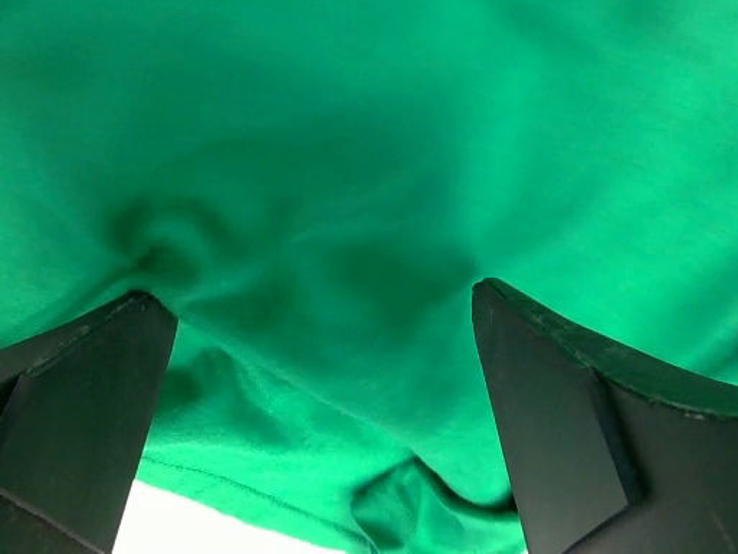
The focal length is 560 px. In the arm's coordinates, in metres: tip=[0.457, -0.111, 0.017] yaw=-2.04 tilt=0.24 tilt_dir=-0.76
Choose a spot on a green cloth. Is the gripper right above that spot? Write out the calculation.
Green cloth: at (294, 100)
Going straight down, the gripper lands at: (315, 278)
Offset right in the image ≈ -0.002 m
Offset up in the image ≈ 0.051 m
Image right, in the arm's axes = (cos(yaw), sin(yaw)) = (cos(-2.04), sin(-2.04)) = (-0.452, -0.892)
Image up, in the arm's axes = (-sin(yaw), cos(yaw)) = (0.892, -0.452)
Move = offset right * image right + offset up * image up = -0.002 * (-0.452, -0.892) + 0.051 * (0.892, -0.452) = (0.046, -0.021) m
New position = tip + move = (0.457, -0.111) + (0.046, -0.021) = (0.503, -0.132) m
Length of the move = sqrt(0.046^2 + (-0.021)^2) = 0.051 m
Lined up (within 0.02 m)? 0.051 >= 0.02, so no
